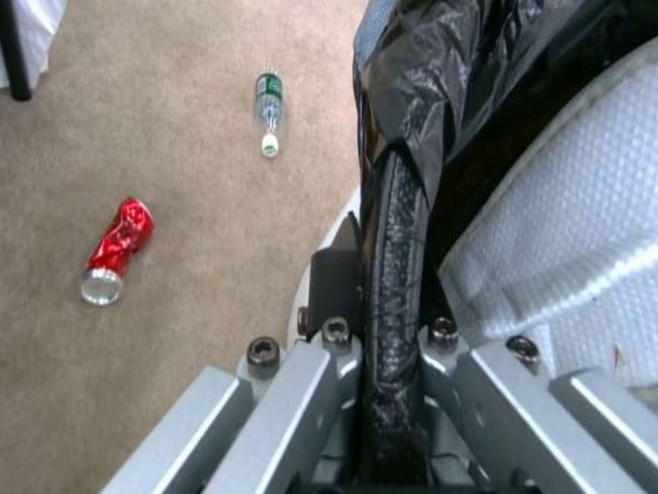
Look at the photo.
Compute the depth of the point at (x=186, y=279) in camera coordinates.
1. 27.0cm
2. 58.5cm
2
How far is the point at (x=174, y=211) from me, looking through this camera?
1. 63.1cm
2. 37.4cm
1
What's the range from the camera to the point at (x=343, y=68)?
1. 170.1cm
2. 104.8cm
2
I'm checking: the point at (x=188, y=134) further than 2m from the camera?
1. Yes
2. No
2
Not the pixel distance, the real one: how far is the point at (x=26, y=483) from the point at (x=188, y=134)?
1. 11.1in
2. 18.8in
2
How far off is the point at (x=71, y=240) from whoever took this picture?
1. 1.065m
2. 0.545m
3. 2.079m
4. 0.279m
2
